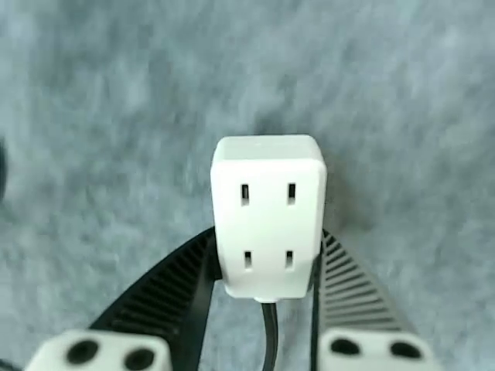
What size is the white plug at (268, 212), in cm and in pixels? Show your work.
Actual size ≈ 5.6 cm
Edge pixels: (268, 135), (268, 301)
Apparent size = 301 − 135 = 166 px
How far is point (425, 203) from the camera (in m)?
0.119
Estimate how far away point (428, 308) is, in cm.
13.8
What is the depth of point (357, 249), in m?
0.128
